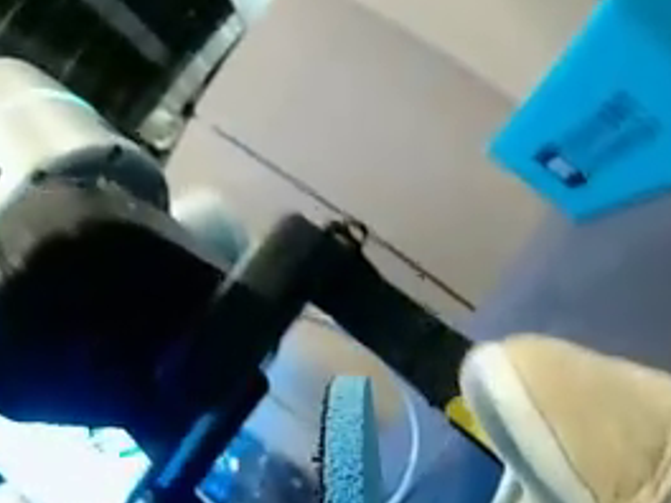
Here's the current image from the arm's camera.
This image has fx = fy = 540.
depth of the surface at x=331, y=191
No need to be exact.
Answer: 189 centimeters
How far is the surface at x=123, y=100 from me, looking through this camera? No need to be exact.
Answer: 511 centimeters
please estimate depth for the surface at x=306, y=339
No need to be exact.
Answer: 193 centimeters
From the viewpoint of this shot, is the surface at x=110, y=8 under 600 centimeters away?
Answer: yes
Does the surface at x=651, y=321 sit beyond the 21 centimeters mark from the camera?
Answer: yes
